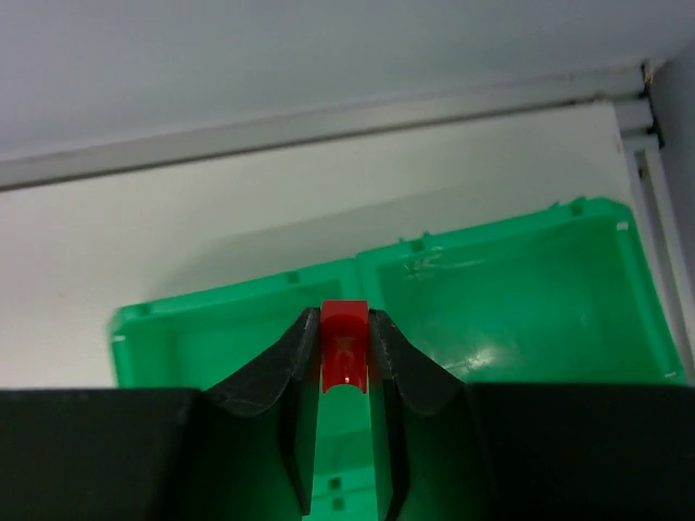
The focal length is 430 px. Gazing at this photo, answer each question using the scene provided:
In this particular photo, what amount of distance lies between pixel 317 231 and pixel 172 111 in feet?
0.464

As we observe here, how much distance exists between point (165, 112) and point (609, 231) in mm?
318

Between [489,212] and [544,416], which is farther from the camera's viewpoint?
[489,212]

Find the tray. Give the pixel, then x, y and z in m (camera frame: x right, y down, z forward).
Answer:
(543, 293), at (0.141, 0.025, 0.300)

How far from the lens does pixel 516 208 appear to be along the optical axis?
1.023 feet

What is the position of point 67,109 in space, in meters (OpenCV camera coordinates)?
(-0.195, -0.106, 0.299)

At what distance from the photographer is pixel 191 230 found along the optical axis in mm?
331

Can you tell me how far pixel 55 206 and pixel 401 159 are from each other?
0.922 feet

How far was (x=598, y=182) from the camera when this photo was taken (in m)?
0.309

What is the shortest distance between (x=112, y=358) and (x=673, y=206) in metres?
0.425

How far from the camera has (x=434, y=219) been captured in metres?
0.316

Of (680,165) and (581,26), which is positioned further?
(680,165)

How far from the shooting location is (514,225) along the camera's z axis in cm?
23.8

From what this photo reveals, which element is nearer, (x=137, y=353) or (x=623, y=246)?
(x=623, y=246)

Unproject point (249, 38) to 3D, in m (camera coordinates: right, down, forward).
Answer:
(-0.056, -0.132, 0.254)

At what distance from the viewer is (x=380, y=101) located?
1.108 feet

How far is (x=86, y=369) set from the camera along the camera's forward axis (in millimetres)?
322

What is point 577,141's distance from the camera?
1.036 ft

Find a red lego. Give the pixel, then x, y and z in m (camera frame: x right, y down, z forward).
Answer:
(344, 348), at (0.000, 0.027, 0.130)
